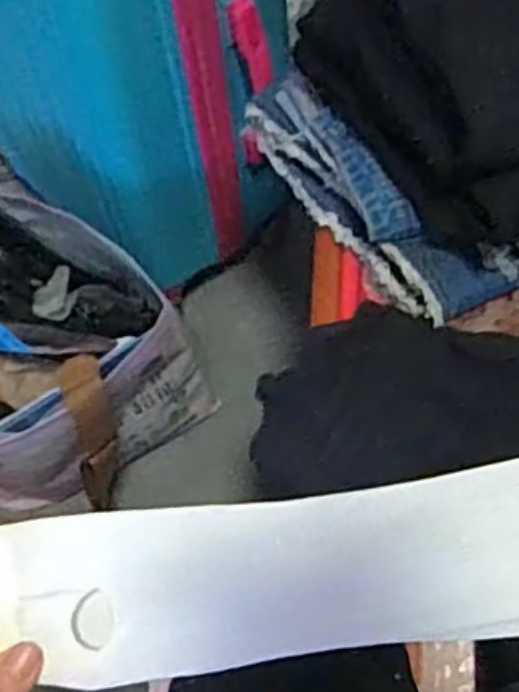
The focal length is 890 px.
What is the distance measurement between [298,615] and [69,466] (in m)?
0.640

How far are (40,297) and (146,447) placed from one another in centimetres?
26.0

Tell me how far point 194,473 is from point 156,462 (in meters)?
0.053

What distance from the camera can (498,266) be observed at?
0.664 meters

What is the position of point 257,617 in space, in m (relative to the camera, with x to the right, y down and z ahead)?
(-0.001, 0.120, 0.384)

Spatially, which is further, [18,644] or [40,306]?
[40,306]

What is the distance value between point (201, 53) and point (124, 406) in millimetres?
366

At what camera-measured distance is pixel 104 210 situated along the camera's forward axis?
103.3 centimetres

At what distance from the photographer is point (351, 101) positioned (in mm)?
693

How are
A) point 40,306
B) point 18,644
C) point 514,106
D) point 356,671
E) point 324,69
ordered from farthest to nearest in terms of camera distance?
1. point 40,306
2. point 324,69
3. point 514,106
4. point 356,671
5. point 18,644

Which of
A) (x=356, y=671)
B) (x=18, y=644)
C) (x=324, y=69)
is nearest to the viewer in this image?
(x=18, y=644)

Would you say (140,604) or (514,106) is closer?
(140,604)

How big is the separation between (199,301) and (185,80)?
361 mm

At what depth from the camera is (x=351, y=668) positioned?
53.9cm

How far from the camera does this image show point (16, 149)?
3.840 feet

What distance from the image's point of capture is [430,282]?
665mm

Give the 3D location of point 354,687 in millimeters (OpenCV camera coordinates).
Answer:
(59, 214, 535)

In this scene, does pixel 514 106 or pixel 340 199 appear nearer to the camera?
pixel 514 106

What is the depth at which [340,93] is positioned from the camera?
2.319 feet

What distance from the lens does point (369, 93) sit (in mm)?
670

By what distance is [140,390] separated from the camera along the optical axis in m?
0.993

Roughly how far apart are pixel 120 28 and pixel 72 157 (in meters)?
0.203

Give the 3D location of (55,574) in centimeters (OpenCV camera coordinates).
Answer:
(-8.5, 9.6, 37.1)
